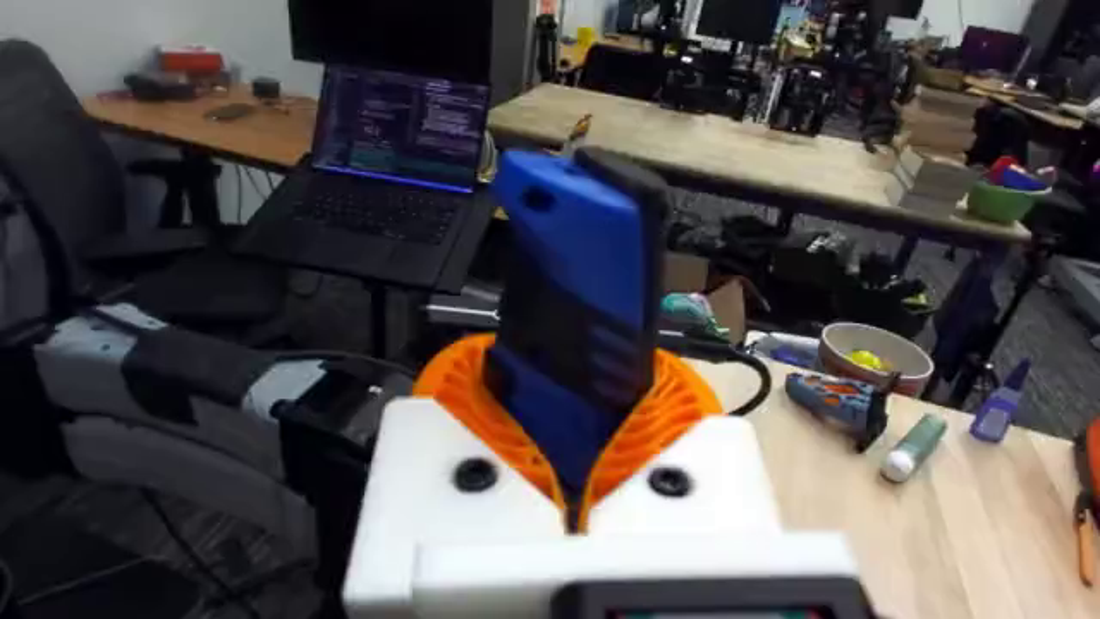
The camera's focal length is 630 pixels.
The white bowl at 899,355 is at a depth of 92 cm.
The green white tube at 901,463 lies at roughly 67 cm from the camera.
